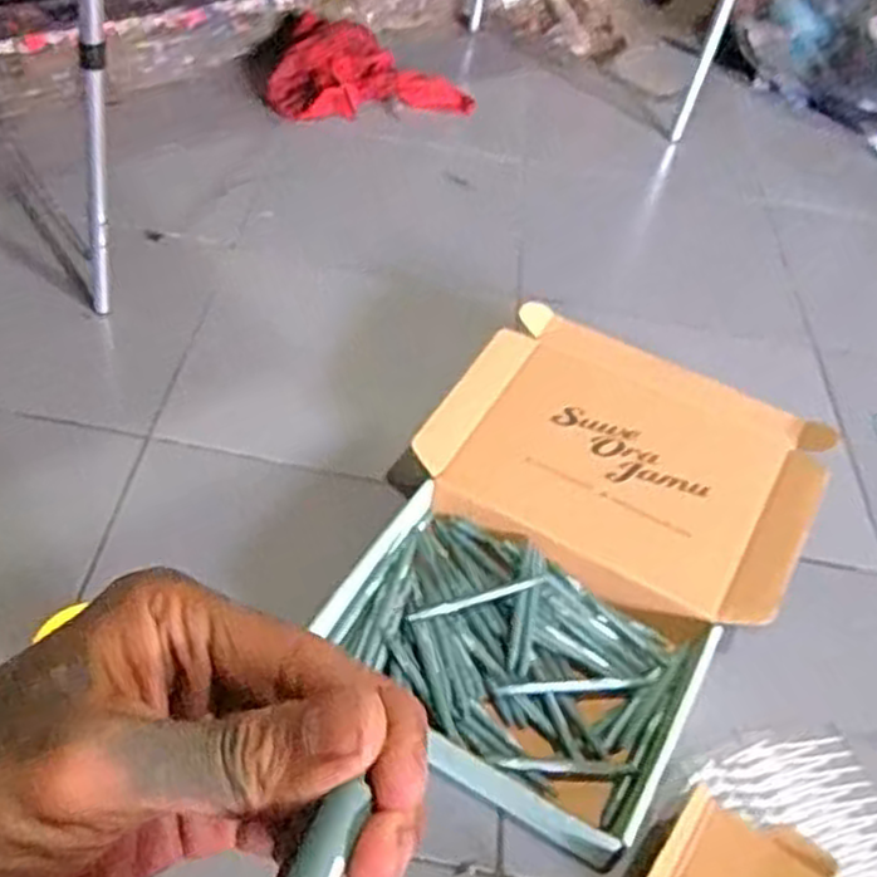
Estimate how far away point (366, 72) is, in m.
1.587
